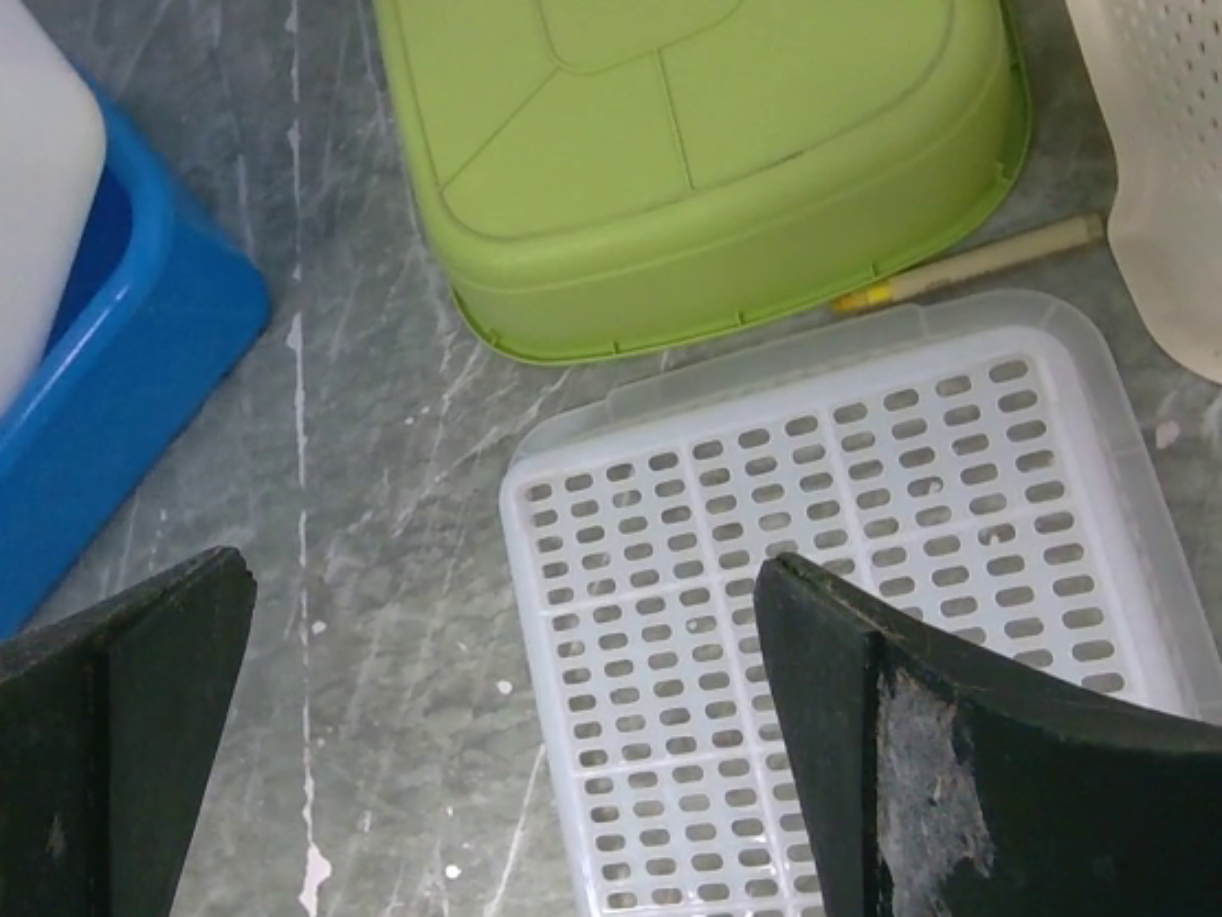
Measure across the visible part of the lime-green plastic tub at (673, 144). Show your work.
Actual size ≈ 25.9 cm
Edge pixels: (407, 151), (1023, 151)
Size in pixels = 1023 − 407 = 616 px
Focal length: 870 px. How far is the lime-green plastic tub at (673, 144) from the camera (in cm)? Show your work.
Depth = focal length × actual size ÷ size in pixels = 870 × 25.9 ÷ 616 = 36.6 cm
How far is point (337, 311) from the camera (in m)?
0.482
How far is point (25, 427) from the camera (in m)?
0.396
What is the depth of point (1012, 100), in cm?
34.8
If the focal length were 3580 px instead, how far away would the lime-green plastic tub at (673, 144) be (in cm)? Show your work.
Depth = focal length × actual size ÷ size in pixels = 3580 × 25.9 ÷ 616 = 150.5 cm
